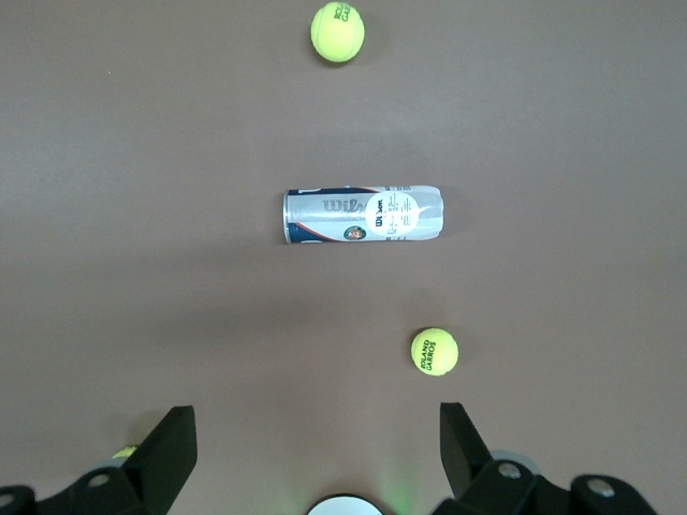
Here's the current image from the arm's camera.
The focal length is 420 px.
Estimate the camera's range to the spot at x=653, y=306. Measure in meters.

0.643

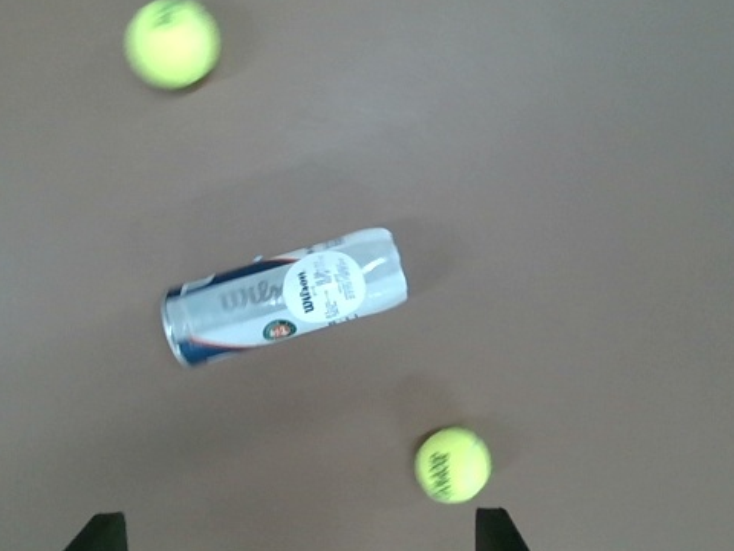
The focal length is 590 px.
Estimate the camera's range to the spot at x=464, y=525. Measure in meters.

0.623

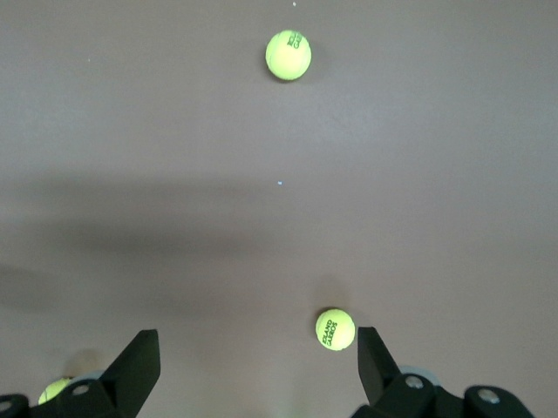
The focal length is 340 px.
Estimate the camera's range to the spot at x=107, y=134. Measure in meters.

0.561

